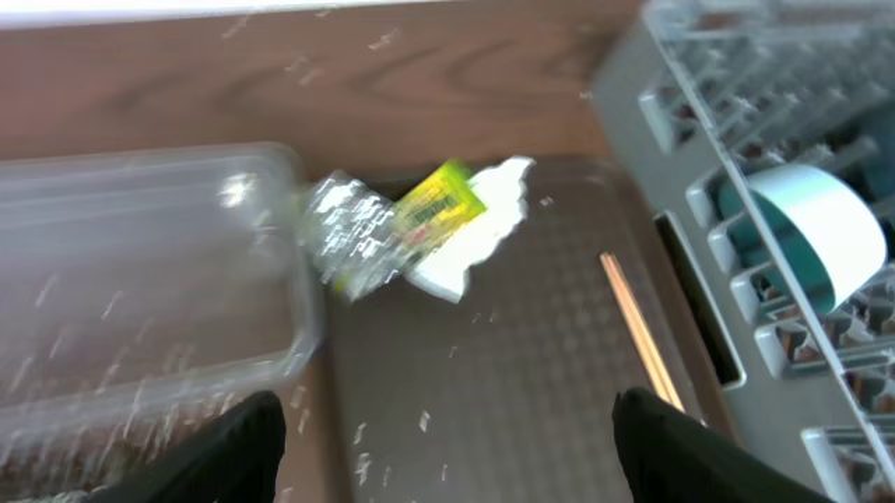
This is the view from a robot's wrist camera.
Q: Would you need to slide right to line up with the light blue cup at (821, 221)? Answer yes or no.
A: Yes.
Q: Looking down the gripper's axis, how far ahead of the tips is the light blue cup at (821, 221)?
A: Approx. 20.3 centimeters.
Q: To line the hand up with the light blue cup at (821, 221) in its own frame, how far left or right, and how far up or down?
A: Right: 24.3 centimeters, down: 3.9 centimeters.
